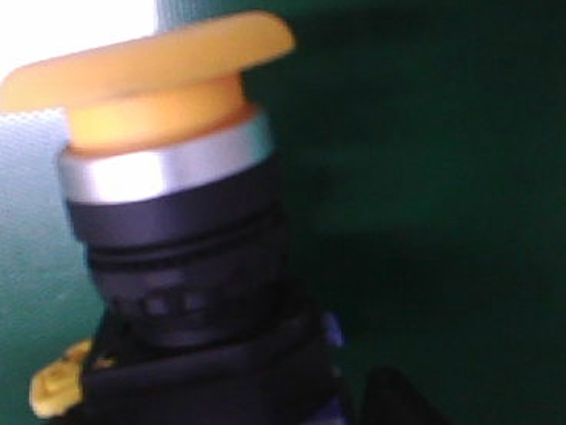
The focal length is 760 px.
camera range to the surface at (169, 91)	8.4 cm
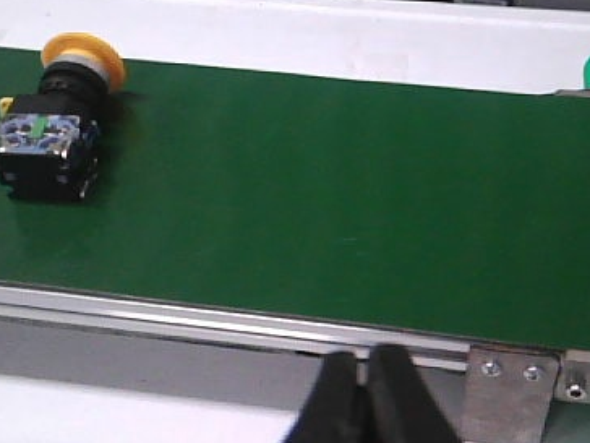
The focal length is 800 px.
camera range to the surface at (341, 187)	34.9 cm
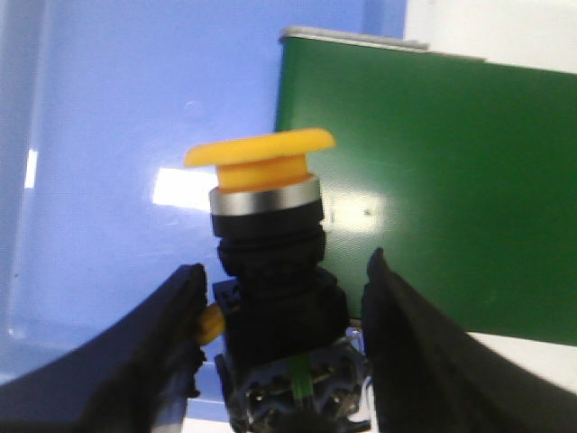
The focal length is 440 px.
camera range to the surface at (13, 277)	29.7 cm
